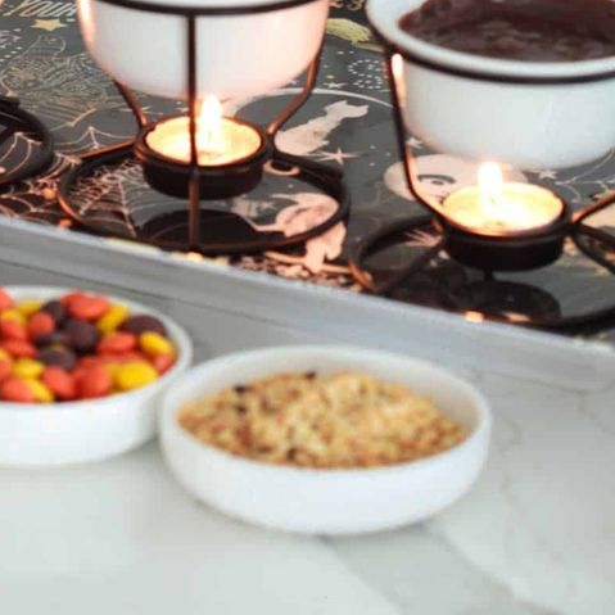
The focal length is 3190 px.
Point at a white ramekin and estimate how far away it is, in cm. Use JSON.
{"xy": [317, 483], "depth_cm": 90.9}
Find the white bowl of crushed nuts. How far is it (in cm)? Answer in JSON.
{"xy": [324, 437], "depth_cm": 92.6}
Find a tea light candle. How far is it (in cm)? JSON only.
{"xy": [501, 204], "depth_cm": 103.7}
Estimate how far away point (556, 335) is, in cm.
96.9
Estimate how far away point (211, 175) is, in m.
1.071
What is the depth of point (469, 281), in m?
1.020
